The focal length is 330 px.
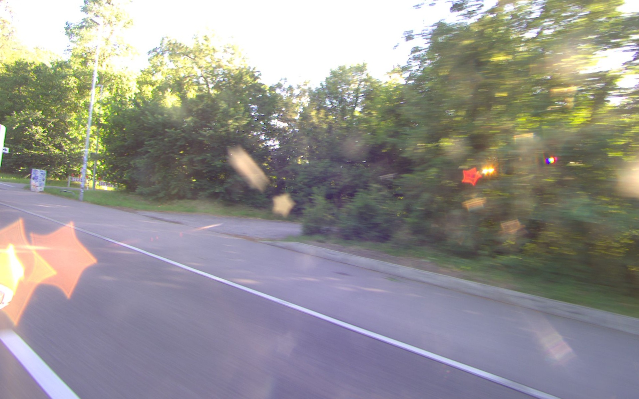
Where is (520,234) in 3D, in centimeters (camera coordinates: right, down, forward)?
(656, 84, 1079)

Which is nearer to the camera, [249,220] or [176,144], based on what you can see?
[249,220]

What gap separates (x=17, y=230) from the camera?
800 cm

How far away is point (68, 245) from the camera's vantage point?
709 centimetres

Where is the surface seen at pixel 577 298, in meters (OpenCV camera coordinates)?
(5.77, 1.96, 7.39)

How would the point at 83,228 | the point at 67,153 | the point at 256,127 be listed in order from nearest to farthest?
the point at 83,228 → the point at 256,127 → the point at 67,153

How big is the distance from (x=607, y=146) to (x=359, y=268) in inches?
244

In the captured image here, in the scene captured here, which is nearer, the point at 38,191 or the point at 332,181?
the point at 332,181

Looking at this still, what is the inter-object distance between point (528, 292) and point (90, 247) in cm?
994

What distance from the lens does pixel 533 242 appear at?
9.95 metres

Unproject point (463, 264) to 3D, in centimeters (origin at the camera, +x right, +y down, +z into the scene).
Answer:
(419, 159, 966)

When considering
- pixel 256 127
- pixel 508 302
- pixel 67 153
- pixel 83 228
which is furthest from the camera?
pixel 67 153

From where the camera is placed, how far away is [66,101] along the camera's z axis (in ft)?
115

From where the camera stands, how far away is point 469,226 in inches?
449

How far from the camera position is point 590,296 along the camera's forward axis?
24.6 ft

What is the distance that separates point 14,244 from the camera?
255 inches

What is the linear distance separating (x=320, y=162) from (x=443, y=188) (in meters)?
11.6

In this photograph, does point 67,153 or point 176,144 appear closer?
point 176,144

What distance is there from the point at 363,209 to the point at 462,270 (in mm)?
4071

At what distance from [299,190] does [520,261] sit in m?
13.7

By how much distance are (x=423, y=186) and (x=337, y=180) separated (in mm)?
7387

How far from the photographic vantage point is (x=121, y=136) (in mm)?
26232

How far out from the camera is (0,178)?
36.6 feet
